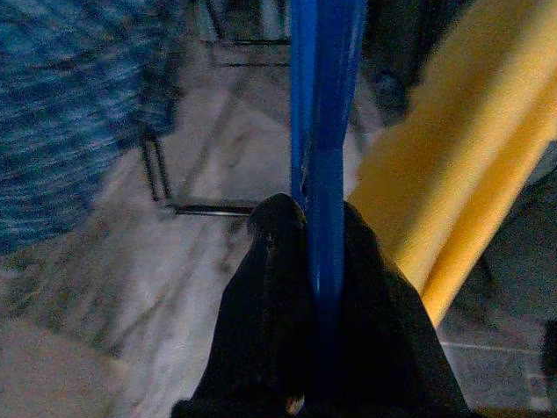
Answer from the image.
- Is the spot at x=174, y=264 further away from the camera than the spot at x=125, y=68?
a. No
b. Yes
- b
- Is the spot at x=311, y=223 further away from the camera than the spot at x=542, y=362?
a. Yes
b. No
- b
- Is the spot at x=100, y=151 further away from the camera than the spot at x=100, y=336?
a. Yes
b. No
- b
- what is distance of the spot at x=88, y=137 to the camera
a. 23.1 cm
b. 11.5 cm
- a
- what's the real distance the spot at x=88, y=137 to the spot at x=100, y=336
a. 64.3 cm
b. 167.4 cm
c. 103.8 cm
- a
